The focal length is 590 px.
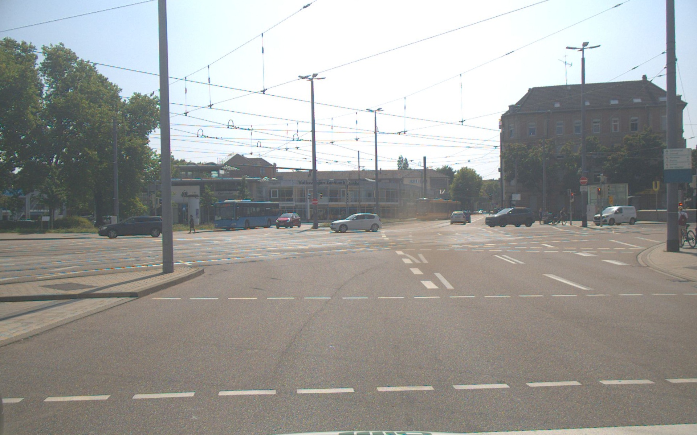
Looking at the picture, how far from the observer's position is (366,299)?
35.7ft

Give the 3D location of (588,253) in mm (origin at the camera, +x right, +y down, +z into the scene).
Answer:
(8721, 1400, 21796)

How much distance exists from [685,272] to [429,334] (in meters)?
11.4

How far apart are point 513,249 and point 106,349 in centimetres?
1888

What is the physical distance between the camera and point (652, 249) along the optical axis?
23.5m

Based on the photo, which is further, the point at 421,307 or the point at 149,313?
the point at 421,307

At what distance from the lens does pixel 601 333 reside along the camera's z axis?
7696mm

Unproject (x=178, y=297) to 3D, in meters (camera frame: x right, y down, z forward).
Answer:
(-3.27, 1.48, 10.90)

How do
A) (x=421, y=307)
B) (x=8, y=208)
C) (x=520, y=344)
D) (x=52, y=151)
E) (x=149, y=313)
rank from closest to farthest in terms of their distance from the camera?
(x=520, y=344) < (x=149, y=313) < (x=421, y=307) < (x=52, y=151) < (x=8, y=208)

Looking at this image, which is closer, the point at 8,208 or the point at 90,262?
the point at 90,262

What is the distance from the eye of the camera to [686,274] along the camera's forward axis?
15323mm

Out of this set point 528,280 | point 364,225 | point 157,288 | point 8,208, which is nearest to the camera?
point 157,288

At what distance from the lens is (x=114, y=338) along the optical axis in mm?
7249

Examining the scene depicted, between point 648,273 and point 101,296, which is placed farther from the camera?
point 648,273

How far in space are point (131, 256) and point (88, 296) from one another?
1198cm

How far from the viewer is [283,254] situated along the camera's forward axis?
70.6 ft

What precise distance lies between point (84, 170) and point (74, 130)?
460cm

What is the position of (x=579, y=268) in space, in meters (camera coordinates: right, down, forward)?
(6.47, 1.50, 16.83)

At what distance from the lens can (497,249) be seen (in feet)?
76.6

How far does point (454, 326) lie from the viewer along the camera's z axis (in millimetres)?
8216

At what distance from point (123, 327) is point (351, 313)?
133 inches

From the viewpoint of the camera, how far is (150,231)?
135 ft

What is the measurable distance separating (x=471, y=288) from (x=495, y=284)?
3.22 feet
